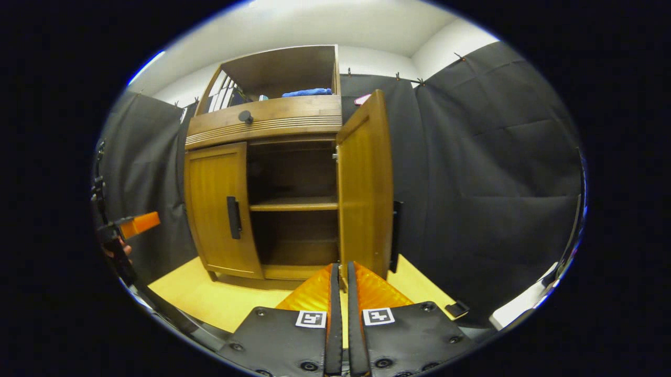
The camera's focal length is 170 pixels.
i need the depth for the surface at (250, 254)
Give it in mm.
473 mm

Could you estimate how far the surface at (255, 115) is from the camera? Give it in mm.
424 mm

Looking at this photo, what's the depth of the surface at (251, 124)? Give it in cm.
42.4 cm

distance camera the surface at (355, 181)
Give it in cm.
34.7 cm

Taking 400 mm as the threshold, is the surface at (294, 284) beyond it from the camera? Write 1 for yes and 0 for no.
1

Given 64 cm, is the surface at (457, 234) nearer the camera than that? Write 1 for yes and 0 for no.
0

